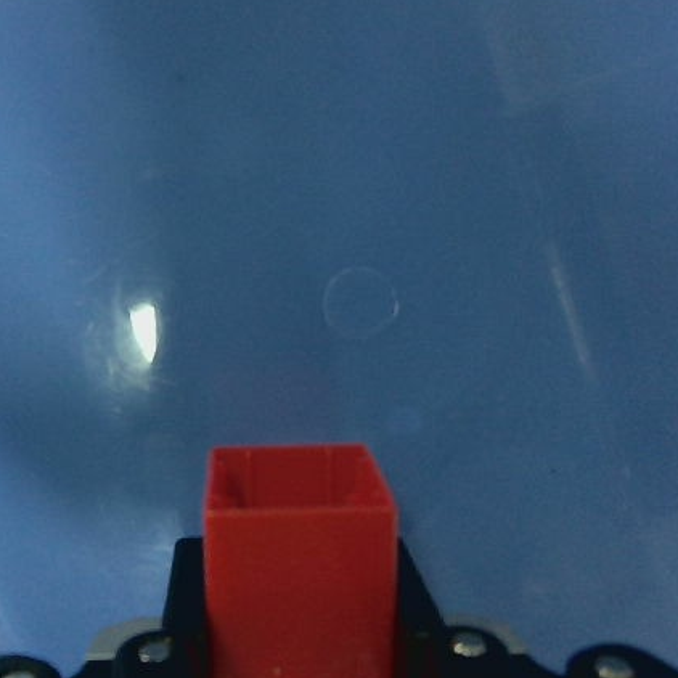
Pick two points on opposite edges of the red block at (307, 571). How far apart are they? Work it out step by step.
True size ≈ 3.1 cm
Edges: (206, 571), (396, 571)
Size in the image = 396 − 206 = 190 px
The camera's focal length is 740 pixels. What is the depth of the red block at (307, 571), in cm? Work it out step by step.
Distance from the camera = focal length × true size ÷ size in the image = 740 × 3.1 ÷ 190 = 12.1 cm
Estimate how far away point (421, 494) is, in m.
0.175
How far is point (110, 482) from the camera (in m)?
0.173
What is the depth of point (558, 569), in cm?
18.0
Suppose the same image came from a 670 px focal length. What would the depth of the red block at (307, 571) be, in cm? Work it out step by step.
Distance from the camera = focal length × true size ÷ size in the image = 670 × 3.1 ÷ 190 = 10.9 cm
